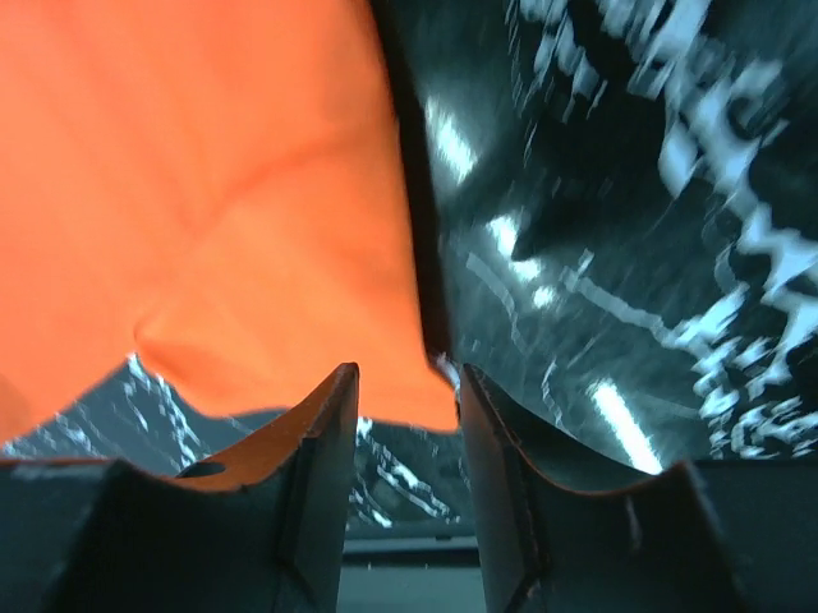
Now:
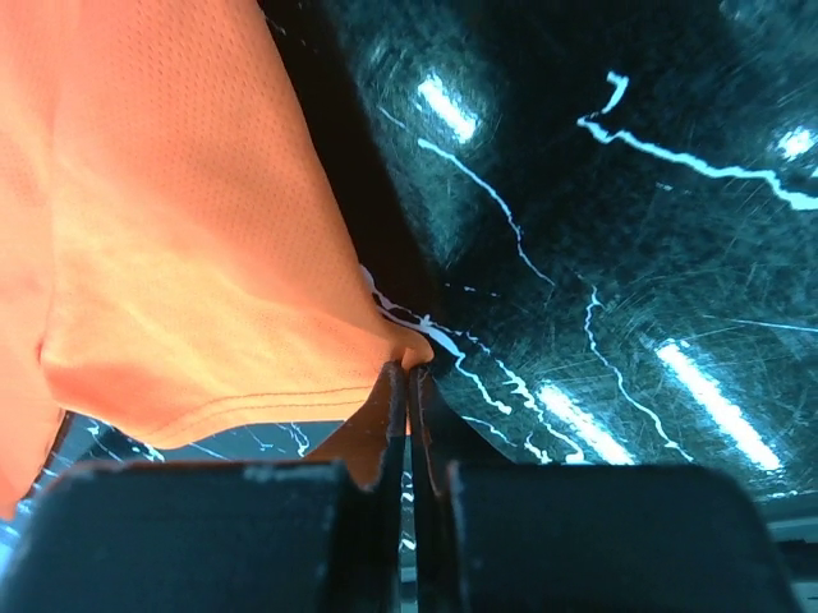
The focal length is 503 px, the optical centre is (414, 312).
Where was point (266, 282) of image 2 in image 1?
[342, 316]
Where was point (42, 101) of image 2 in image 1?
[218, 171]
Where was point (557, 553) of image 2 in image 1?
on the gripper
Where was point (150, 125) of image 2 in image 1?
[302, 212]
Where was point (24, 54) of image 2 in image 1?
[220, 144]
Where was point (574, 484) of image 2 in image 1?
on the gripper
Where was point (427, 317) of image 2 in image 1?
[442, 356]
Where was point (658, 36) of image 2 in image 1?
[611, 241]
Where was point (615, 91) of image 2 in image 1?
[585, 260]
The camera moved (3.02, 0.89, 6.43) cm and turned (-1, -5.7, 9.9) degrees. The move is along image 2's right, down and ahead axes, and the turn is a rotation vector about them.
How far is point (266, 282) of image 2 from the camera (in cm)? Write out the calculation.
Same point in image 1: (342, 316)
Lens distortion: small
With the camera's turn undone = (342, 316) rotated by (1, 5.7, -9.9) degrees = (393, 315)
Disparity in x = 393 - 266 = 127 px
Pixels from centre = 393 - 414 = -21 px
Depth = (focal length * move right - pixels from centre * move ahead) / disparity = (503 * 3.02 - (-21) * 6.43) / 127 = (1519.06 - (-135.03)) / 127 = 1654.09 / 127 = 13.0 cm
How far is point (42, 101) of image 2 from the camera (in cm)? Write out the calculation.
Same point in image 1: (218, 171)
Lens distortion: small
With the camera's turn undone = (218, 171) rotated by (1, 5.7, -9.9) degrees = (252, 197)
Disparity in x = 252 - 42 = 210 px
Pixels from centre = 252 - 414 = -162 px
Depth = (focal length * move right - pixels from centre * move ahead) / disparity = (503 * 3.02 - (-162) * 6.43) / 210 = (1519.06 - (-1041.66)) / 210 = 2560.72 / 210 = 12.2 cm
